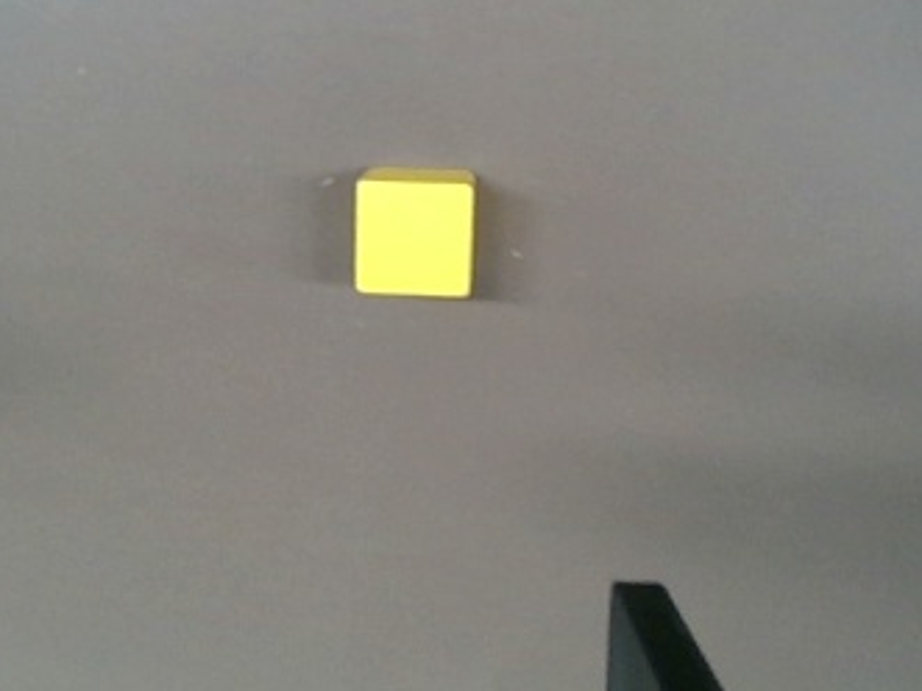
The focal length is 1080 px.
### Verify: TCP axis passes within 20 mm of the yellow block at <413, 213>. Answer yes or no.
No.

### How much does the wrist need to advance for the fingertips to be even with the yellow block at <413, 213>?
Roughly 0.325 m ahead of the tips.

